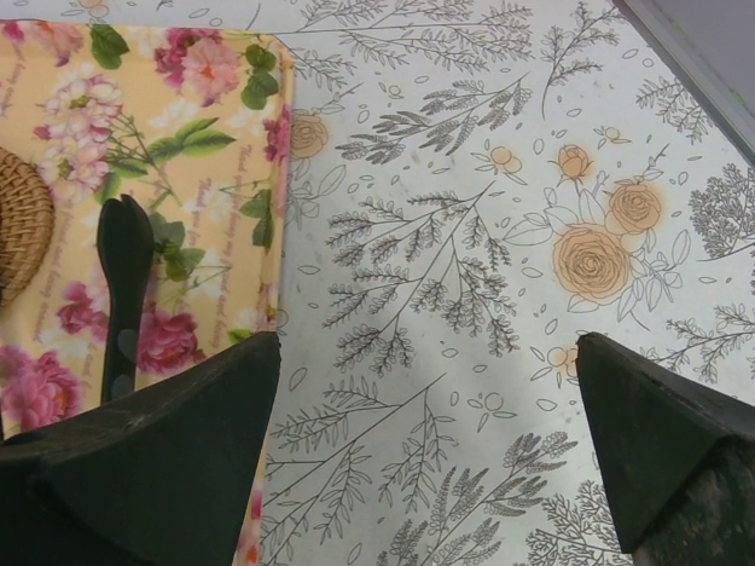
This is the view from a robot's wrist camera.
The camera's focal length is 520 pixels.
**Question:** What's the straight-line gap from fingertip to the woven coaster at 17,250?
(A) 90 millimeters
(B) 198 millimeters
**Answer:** B

